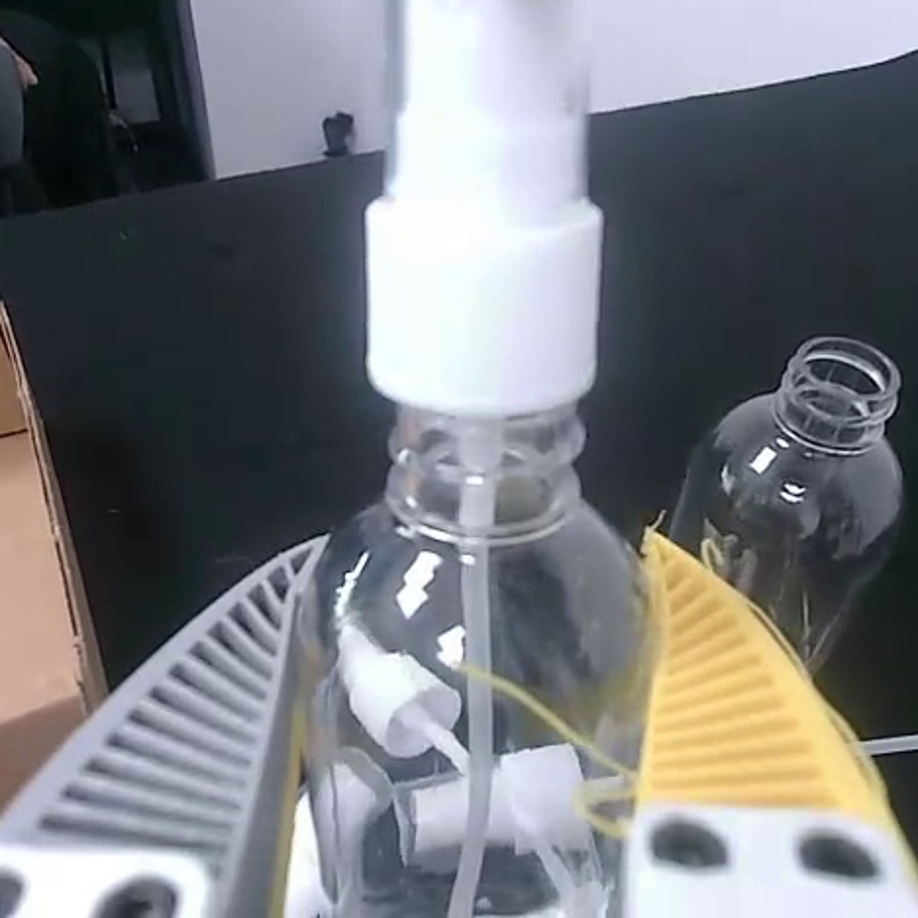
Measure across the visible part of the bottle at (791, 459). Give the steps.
Real size ≈ 3.9 cm
Edges: (737, 408), (887, 550)
Apparent size = √((887 − 737)² + (550 − 408)²) = 207 px
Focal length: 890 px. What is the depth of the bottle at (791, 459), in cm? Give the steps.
Distance = focal length × real size / apparent size = 890 × 3.9 / 207 = 16.8 cm
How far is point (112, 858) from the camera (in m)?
0.07
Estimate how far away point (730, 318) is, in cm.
42.3
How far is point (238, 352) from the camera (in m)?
0.39
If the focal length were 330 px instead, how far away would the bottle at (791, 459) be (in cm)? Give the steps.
Distance = focal length × real size / apparent size = 330 × 3.9 / 207 = 6.2 cm
